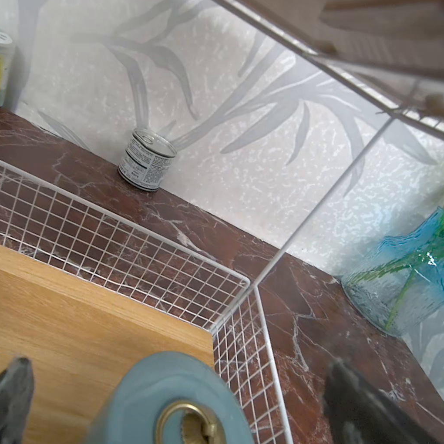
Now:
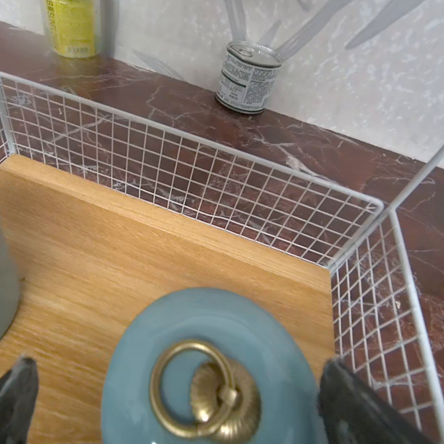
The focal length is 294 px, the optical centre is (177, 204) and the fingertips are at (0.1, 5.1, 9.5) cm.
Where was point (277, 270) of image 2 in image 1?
[173, 335]
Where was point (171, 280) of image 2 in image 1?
[80, 349]
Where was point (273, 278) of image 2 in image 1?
[169, 342]
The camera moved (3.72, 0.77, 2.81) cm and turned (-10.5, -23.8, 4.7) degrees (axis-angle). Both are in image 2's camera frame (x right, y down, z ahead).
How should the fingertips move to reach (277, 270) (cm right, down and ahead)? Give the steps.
In image 1: (173, 335)
Lens distortion: small
Corrected for the turn = (173, 335) rotated by (10.5, 23.8, -4.7) degrees = (307, 277)
Parallax in x = 307 - 277 = 30 px
Pixels from centre = 307 - 177 = 130 px
Depth = (focal length * move right - pixels from centre * move ahead) / parallax = (294 * 3.72 - 130 * 2.81) / 30 = (1093.68 - 365.3) / 30 = 728.38 / 30 = 24.3 cm
Right of the camera ~ 8.3 cm
Down from the camera ~ 5.1 cm
From the fingertips = (right, down, depth) - fingertips = (8.3, 5.1, 24.3) - (0.1, 5.1, 9.5) = (8.2, 0.0, 14.8) cm
Is that point where the fingertips would close? no
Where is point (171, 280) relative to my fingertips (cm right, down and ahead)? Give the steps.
In image 1: (80, 349)
Lens distortion: small
Corrected for the turn = (80, 349) rotated by (10.5, 23.8, -4.7) degrees = (217, 284)
Parallax in x = 217 - 171 = 46 px
Pixels from centre = 217 - 177 = 40 px
Depth = (focal length * move right - pixels from centre * move ahead) / parallax = (294 * 3.72 - 40 * 2.81) / 46 = (1093.68 - 112.4) / 46 = 981.28 / 46 = 21.3 cm
Right of the camera ~ -0.4 cm
Down from the camera ~ 5.2 cm
From the fingertips = (right, down, depth) - fingertips = (-0.4, 5.2, 21.3) - (0.1, 5.1, 9.5) = (-0.5, 0.1, 11.8) cm
Is that point where the fingertips would close? no
